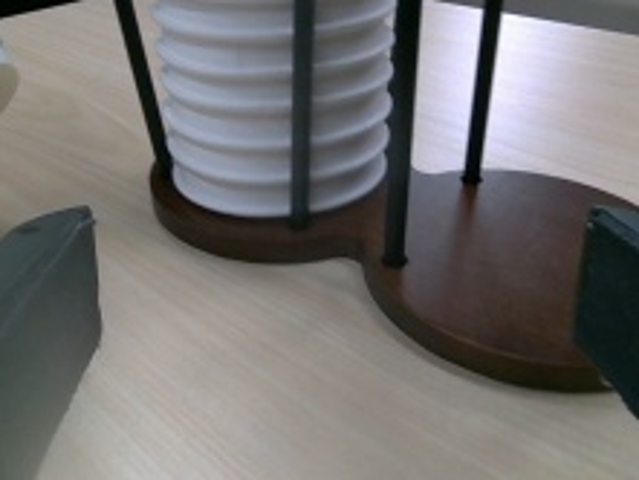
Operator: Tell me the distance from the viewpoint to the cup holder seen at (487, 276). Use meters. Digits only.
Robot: 0.201
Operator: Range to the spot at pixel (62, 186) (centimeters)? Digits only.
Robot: 26.8
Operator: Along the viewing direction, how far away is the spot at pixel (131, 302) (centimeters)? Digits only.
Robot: 20.6
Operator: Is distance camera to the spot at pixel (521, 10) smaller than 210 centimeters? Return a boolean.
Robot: True
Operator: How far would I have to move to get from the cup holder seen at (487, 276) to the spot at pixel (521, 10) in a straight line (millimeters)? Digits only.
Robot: 1463
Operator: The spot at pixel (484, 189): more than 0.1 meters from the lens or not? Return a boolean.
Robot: True
